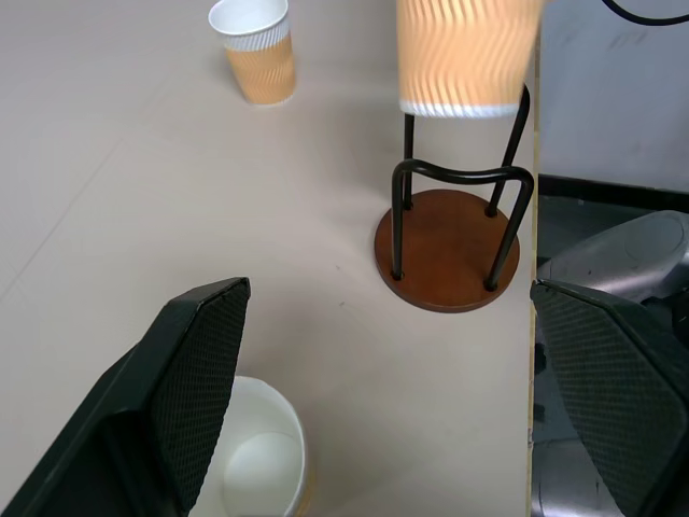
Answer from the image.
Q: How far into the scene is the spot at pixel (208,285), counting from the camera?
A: about 9.7 centimetres
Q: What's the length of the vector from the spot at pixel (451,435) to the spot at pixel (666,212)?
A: about 34.2 centimetres
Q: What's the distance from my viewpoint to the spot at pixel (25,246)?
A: about 36.8 centimetres
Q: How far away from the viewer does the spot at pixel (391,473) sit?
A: about 24.4 centimetres
